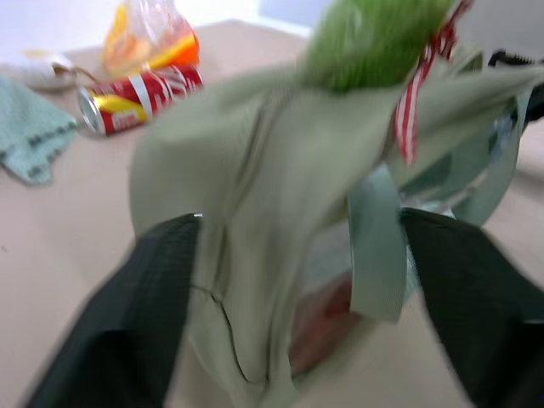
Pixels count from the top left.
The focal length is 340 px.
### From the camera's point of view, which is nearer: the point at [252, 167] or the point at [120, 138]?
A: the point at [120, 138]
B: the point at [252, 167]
B

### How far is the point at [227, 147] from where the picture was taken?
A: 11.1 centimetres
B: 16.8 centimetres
A

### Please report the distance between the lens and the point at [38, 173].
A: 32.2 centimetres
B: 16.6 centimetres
A

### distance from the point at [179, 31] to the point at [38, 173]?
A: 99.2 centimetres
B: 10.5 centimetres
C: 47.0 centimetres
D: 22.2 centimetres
D

